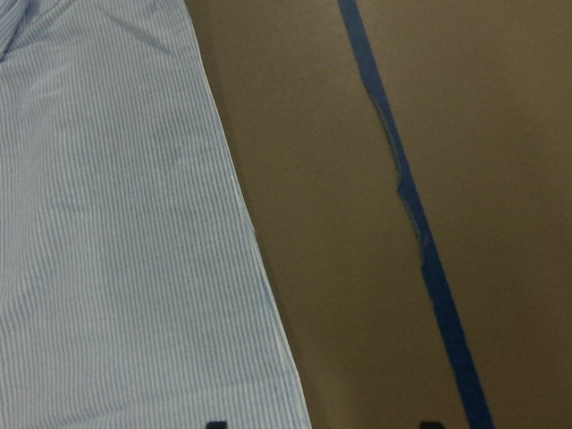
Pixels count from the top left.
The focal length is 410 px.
### Which one is more distant from the lens: the point at (x=555, y=140) or the point at (x=126, y=190)?
(A) the point at (x=126, y=190)
(B) the point at (x=555, y=140)
(A) the point at (x=126, y=190)

